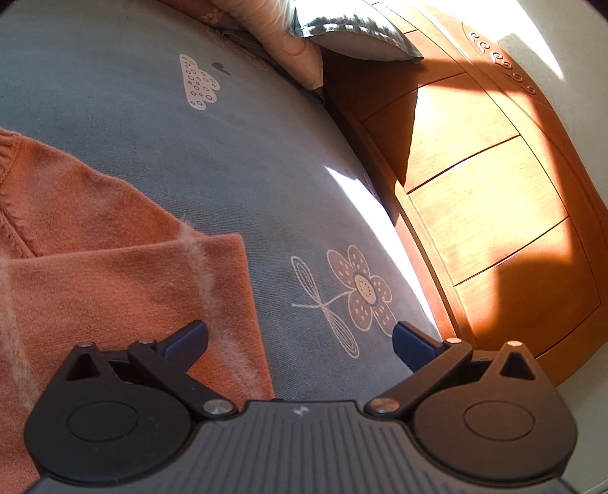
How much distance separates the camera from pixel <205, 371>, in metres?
approximately 0.137 metres
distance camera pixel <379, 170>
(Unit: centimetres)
approximately 69.7 centimetres
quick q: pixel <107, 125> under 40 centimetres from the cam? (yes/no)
yes
